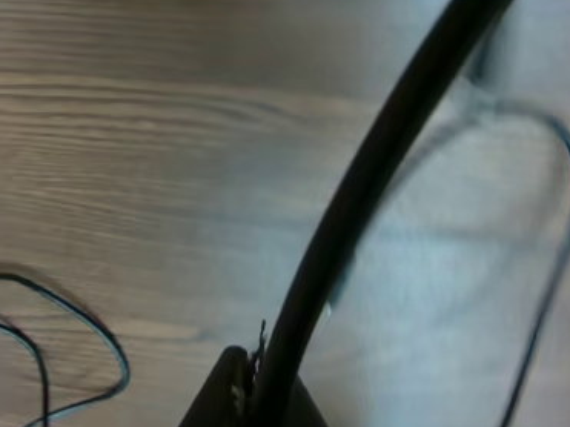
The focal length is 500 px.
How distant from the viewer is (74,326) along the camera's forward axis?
33.6cm

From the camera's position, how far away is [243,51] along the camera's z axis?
0.231 metres

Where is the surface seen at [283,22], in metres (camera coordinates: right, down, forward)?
(-0.001, -0.086, 0.223)

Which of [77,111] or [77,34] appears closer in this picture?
[77,34]

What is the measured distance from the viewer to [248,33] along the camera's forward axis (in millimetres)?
227

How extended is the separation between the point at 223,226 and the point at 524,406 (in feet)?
0.727

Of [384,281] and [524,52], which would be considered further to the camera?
[384,281]

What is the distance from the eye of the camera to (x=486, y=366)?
1.023ft

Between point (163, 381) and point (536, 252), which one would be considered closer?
point (536, 252)

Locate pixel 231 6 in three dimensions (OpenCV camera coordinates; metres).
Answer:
(-0.024, -0.093, 0.221)

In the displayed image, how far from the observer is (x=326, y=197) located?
0.869 feet

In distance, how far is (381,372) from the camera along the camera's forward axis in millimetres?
324

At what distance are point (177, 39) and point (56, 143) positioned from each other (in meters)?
0.094

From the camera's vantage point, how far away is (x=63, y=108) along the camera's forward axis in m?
0.255

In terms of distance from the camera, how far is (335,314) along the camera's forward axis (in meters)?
0.305

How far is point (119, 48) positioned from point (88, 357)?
22.2cm

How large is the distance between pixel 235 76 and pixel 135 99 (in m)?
0.054
